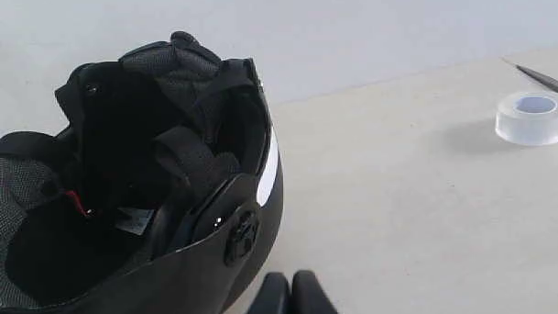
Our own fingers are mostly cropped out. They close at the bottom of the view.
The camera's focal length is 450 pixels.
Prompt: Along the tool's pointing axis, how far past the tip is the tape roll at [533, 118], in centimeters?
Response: about 35.2cm

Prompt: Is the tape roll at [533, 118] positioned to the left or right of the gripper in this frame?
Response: right

